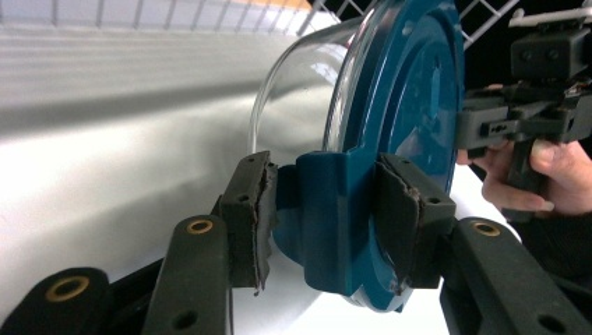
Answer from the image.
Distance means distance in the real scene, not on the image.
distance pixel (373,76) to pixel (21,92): 18.0 cm
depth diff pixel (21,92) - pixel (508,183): -8.7 cm
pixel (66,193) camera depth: 14.4 cm
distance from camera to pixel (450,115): 18.5 cm
